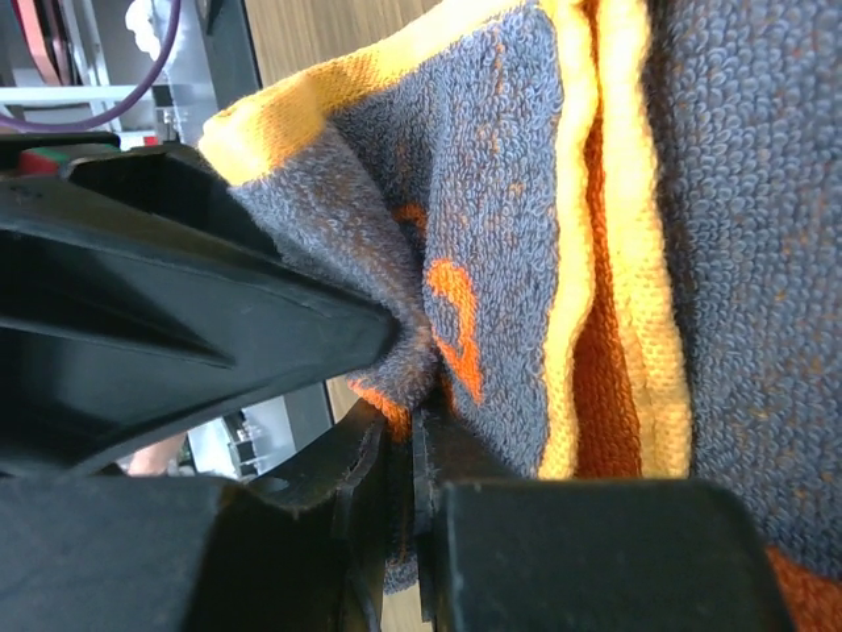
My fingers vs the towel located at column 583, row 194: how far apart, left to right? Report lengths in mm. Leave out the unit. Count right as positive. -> +28
